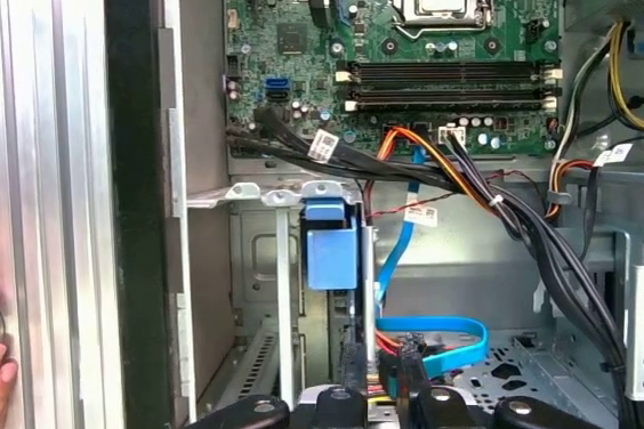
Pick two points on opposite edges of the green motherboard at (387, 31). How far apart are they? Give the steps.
Physical span ~ 24.2 cm
Endpoints: (227, 31), (558, 31)
Apparent span = 558 - 227 = 331 px
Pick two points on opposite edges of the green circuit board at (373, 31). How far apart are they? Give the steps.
Physical span ~ 24.2 cm
Endpoints: (227, 31), (558, 31)
Apparent span = 558 - 227 = 331 px
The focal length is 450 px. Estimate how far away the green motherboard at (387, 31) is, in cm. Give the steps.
Depth = focal length * physical span / apparent span = 450 * 24.2 / 331 = 32.9 cm
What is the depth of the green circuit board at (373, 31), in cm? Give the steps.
Depth = focal length * physical span / apparent span = 450 * 24.2 / 331 = 32.9 cm
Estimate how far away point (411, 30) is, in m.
0.328
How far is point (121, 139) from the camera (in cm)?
17.5
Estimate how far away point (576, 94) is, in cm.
32.9
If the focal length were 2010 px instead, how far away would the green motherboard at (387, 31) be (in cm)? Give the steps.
Depth = focal length * physical span / apparent span = 2010 * 24.2 / 331 = 147.0 cm
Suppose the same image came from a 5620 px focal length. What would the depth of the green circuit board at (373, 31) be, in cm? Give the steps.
Depth = focal length * physical span / apparent span = 5620 * 24.2 / 331 = 410.9 cm
